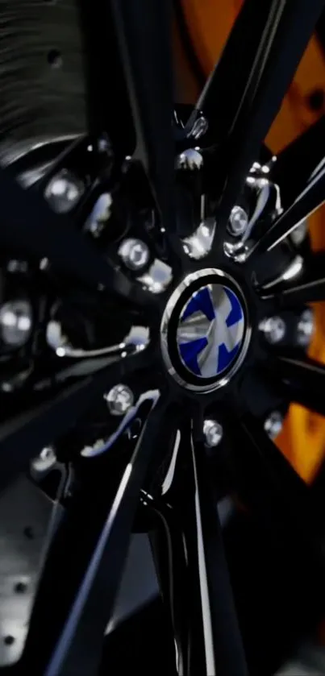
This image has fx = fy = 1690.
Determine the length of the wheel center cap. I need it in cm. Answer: 6.6
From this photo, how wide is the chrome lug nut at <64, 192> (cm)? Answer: 2.1
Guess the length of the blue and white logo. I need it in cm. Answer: 5.1
